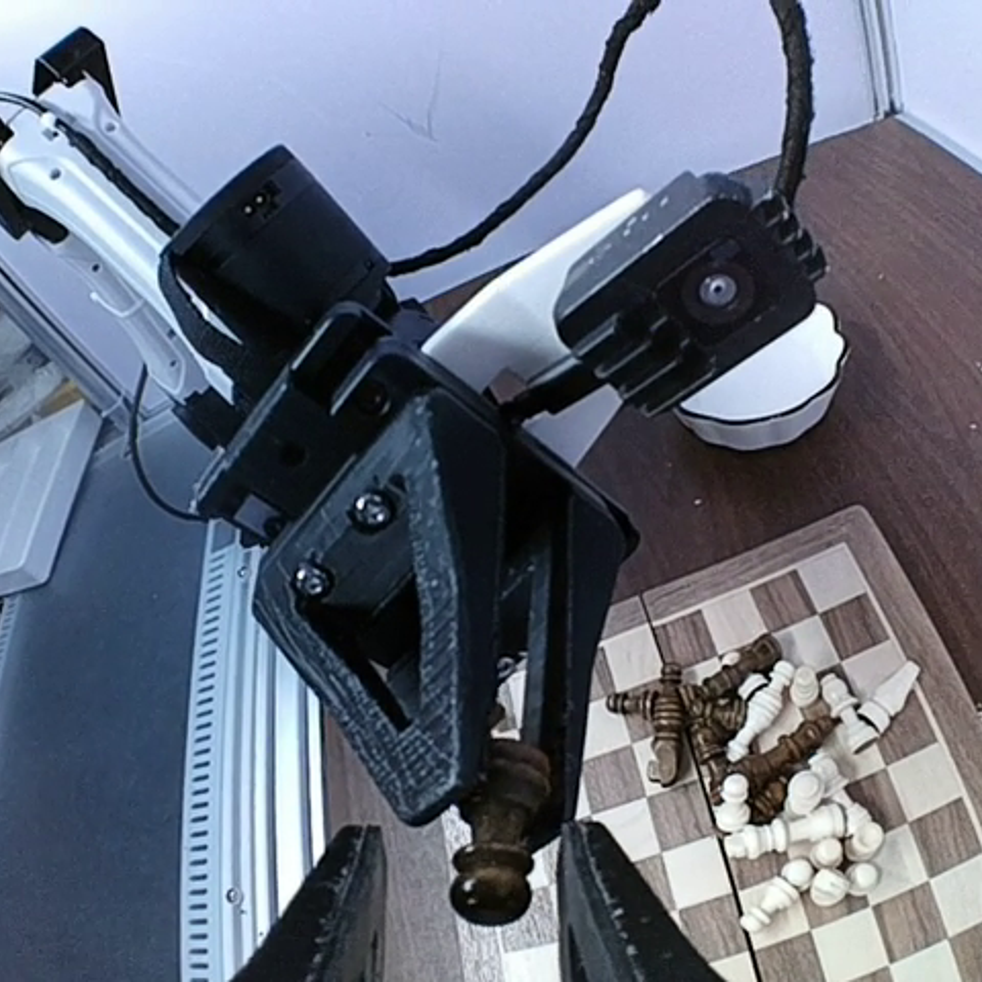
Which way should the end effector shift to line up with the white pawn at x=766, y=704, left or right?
Right
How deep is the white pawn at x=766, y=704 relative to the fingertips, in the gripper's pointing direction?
17.5 centimeters
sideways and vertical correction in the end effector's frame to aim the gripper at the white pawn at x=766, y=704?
Right 14.7 centimeters, then down 13.3 centimeters
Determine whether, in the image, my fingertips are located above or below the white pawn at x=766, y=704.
Below
